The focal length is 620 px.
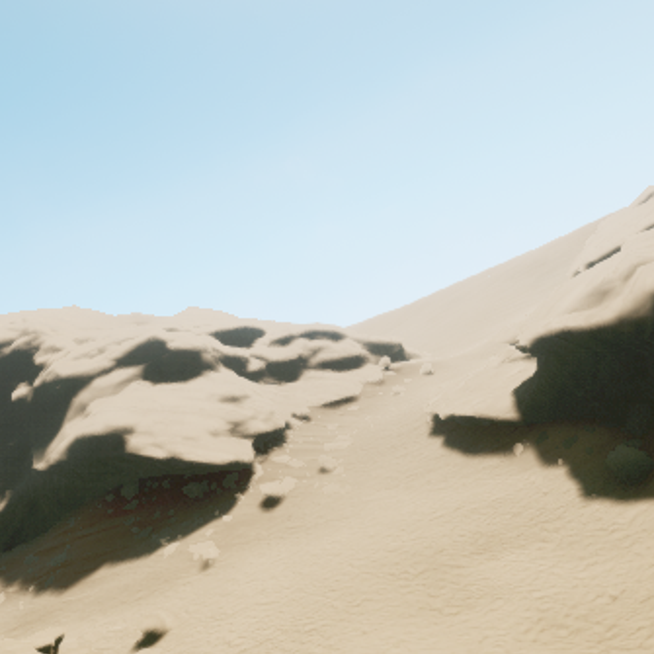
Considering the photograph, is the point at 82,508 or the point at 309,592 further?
the point at 82,508

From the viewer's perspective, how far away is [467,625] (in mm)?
21546

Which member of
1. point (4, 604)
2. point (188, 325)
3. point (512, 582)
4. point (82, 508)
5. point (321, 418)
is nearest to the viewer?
point (512, 582)

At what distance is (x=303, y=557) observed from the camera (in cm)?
2953

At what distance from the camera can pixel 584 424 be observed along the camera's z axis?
3106 cm

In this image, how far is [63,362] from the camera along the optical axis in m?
50.2

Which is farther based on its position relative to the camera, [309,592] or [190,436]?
[190,436]

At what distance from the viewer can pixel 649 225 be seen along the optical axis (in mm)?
41161

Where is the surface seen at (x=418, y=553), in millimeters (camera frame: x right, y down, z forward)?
(3298, 8732, 26629)

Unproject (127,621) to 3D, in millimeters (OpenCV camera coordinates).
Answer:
(-9264, 13226, 28920)

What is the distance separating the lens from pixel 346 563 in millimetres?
27332

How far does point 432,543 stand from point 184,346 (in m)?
28.2

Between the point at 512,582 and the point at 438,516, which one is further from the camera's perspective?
the point at 438,516

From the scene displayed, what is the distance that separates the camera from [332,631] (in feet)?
73.3

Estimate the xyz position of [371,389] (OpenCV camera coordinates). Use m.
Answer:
(3.19, 4.85, 53.53)

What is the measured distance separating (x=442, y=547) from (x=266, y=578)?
7704mm

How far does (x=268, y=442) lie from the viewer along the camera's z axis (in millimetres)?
43434

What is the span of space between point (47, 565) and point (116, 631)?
12046mm

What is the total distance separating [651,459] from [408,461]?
13553 mm

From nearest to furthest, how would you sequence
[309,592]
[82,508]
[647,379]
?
[309,592], [647,379], [82,508]

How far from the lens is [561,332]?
30826 mm

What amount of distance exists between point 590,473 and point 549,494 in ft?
6.24

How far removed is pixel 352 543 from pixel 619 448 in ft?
37.9
